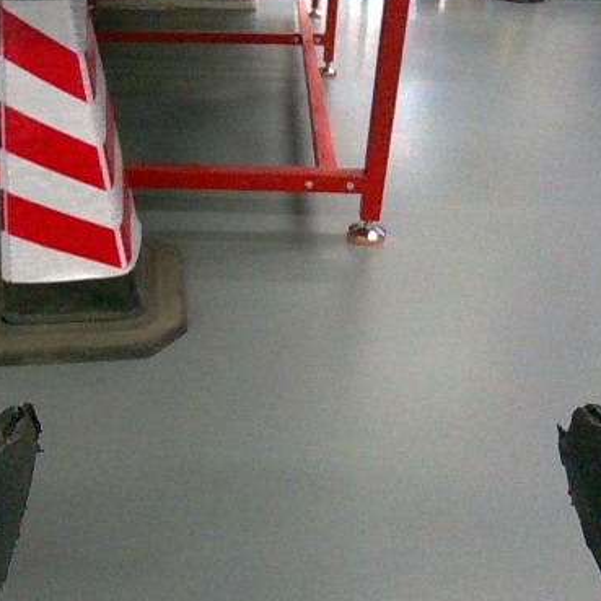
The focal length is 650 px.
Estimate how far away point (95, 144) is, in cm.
95.0
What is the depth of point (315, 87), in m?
1.845
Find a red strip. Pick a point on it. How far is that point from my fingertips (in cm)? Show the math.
Where the fingertips would meet: at (294, 422), depth: about 10.1 cm
Red strip: at (25, 46), depth: about 88.5 cm
Ahead = object depth - fingertip depth = 88.5 - 10.1 = 78.4 cm
Right of the fingertips: about -29.6 cm
Down from the fingertips: about -33.5 cm
Straight-line distance = sqrt(ahead^2 + right^2 + down^2) = sqrt(78.4^2 + (-29.6)^2 + (-33.5)^2) = 90.2 cm
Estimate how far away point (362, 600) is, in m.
0.684
